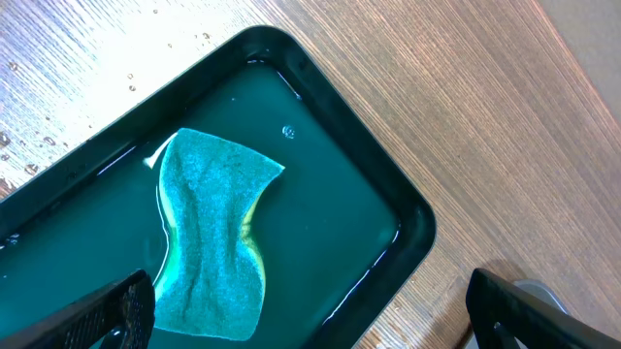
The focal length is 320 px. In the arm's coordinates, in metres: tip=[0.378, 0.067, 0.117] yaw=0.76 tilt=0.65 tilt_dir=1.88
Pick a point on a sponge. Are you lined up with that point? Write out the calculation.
Sponge: pixel (214, 233)
Where the gripper would land if lowered straight down: (257, 251)
Offset right in the picture: about -0.025 m
Offset up in the picture: about 0.011 m
Picture right, in the arm's axes = (cos(yaw), sin(yaw)) = (cos(0.76), sin(0.76)) = (0.725, 0.689)
Picture up, in the arm's axes = (-sin(yaw), cos(yaw)) = (-0.689, 0.725)
Move = offset right * picture right + offset up * picture up = -0.025 * (0.725, 0.689) + 0.011 * (-0.689, 0.725) = (-0.026, -0.009) m
Target = tip + move = (0.378, 0.067) + (-0.026, -0.009) = (0.352, 0.058) m
Length of the move = sqrt((-0.026)^2 + (-0.009)^2) = 0.028 m
Lined up (within 0.02 m)? 0.028 >= 0.02, so no
